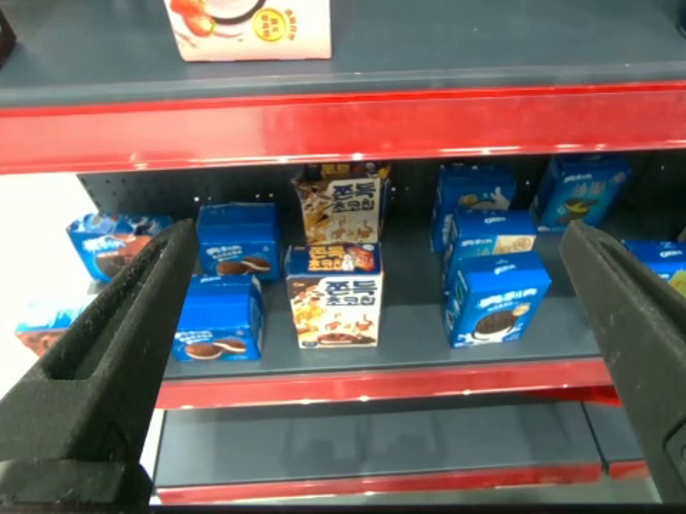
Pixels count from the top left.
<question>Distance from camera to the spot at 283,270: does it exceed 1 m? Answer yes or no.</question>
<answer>no</answer>
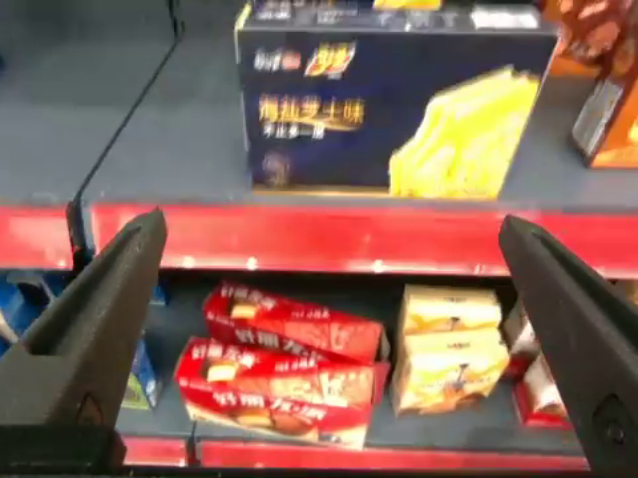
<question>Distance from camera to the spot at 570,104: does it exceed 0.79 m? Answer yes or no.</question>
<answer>no</answer>
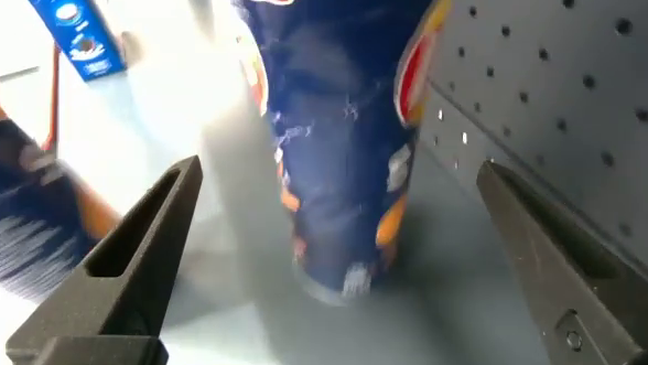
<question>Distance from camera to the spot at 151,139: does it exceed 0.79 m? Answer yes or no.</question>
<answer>no</answer>
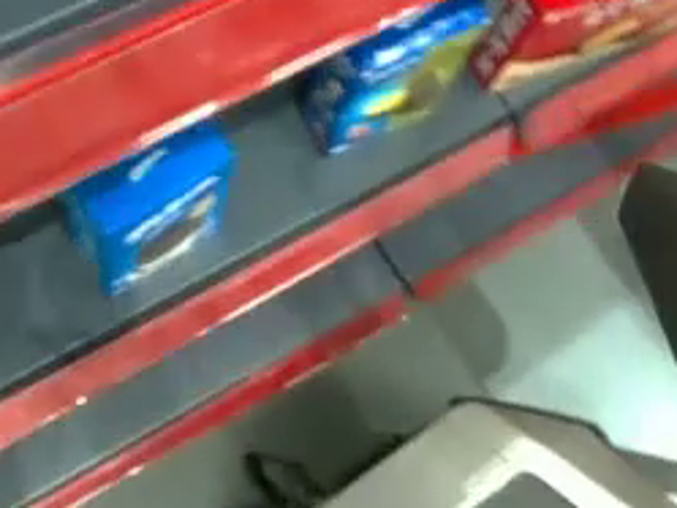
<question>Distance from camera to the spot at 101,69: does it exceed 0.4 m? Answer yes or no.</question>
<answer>no</answer>
